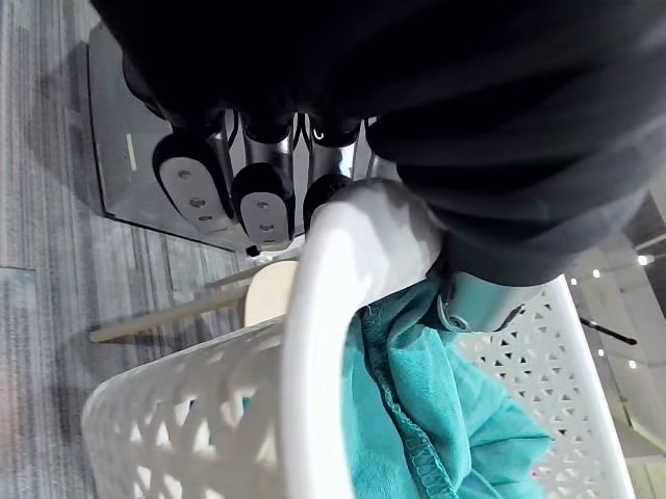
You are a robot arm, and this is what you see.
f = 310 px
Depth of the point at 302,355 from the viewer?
roughly 2.1 inches
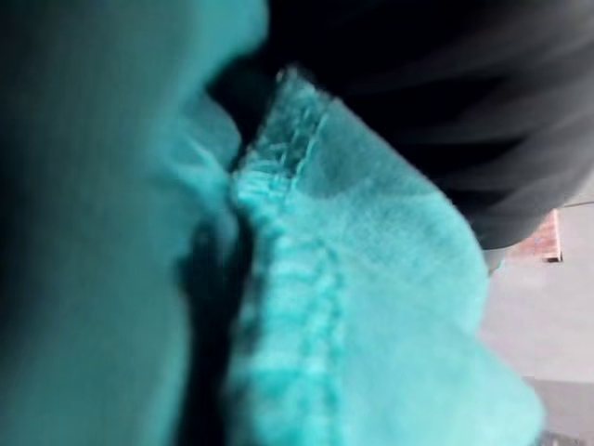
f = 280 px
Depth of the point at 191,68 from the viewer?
roughly 2.9 inches
